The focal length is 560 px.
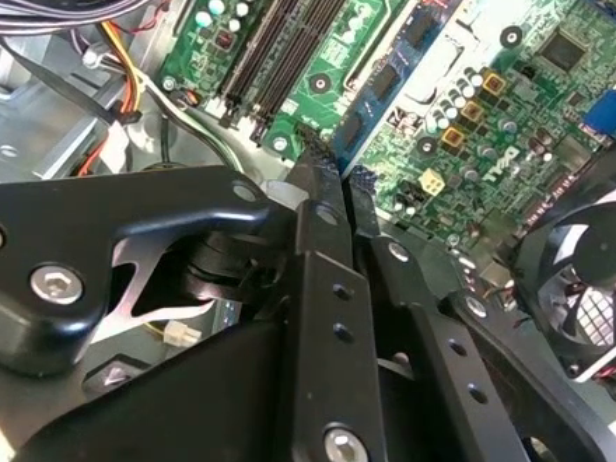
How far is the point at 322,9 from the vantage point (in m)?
0.284

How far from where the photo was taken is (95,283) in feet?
0.244

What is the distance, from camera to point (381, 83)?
17.1 centimetres

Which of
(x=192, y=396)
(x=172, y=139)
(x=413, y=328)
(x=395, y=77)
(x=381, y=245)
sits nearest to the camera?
(x=192, y=396)

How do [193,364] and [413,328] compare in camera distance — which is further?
[413,328]

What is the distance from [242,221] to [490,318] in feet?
0.184

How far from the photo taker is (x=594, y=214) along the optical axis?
0.278m

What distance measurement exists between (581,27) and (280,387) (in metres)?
0.296

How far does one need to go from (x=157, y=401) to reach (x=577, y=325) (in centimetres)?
24.0

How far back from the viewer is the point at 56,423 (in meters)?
0.059

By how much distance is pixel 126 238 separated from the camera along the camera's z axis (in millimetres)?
87

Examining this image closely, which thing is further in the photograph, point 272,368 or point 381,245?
point 381,245

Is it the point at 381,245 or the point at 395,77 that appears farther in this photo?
the point at 395,77

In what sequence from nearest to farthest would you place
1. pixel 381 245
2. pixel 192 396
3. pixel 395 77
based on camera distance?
1. pixel 192 396
2. pixel 381 245
3. pixel 395 77

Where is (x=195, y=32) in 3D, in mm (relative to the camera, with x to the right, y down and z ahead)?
(-61, -106, 293)

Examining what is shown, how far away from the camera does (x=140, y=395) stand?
0.066m

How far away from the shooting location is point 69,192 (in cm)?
8.8

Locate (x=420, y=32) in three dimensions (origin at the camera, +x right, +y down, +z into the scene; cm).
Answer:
(3.3, -5.9, 16.5)

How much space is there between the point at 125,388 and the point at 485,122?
0.979ft

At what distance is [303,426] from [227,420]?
1.1 centimetres

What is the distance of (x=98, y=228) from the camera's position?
0.275 ft

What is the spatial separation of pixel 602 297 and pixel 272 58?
7.90 inches

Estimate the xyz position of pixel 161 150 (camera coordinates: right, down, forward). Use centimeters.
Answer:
(-9.1, -5.0, 33.9)
